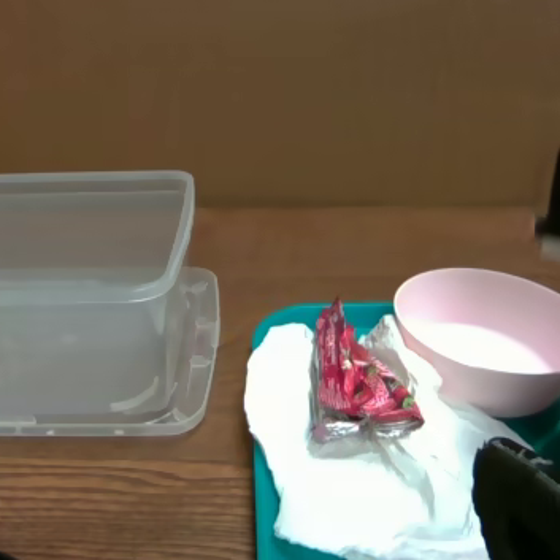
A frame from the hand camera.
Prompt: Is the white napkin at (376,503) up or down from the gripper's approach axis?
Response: down

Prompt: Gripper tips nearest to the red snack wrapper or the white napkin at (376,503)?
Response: white napkin

